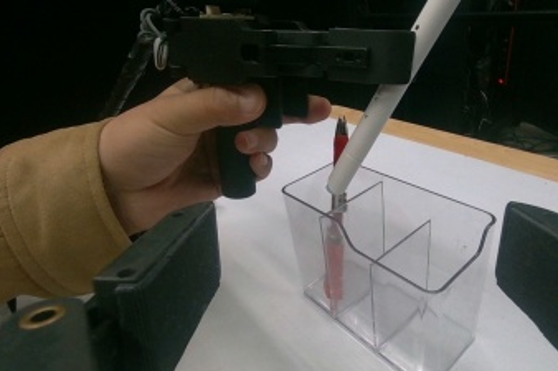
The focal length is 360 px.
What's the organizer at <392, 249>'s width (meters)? 0.129
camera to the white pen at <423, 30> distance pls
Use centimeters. 16.3
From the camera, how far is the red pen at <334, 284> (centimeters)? 24.7
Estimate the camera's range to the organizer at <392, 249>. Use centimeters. 21.5
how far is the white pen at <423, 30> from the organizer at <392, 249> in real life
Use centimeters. 12.0
